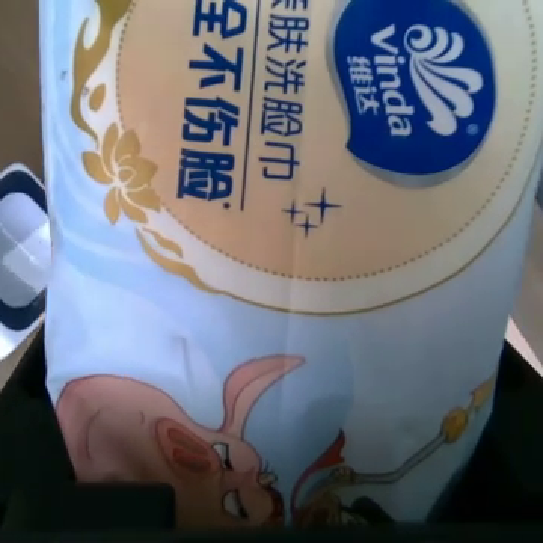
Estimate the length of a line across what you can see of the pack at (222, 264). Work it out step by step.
Real size ≈ 6.6 cm
Endpoints: (53, 264), (522, 264)
Size in the image = 522 - 53 = 469 px
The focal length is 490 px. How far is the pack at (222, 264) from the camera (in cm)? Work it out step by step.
Distance = focal length * real size / size in the image = 490 * 6.6 / 469 = 6.9 cm
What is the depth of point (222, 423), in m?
0.069
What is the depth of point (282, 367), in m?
0.066
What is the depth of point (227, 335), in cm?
6.6
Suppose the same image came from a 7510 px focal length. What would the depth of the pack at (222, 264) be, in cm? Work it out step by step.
Distance = focal length * real size / size in the image = 7510 * 6.6 / 469 = 105.7 cm
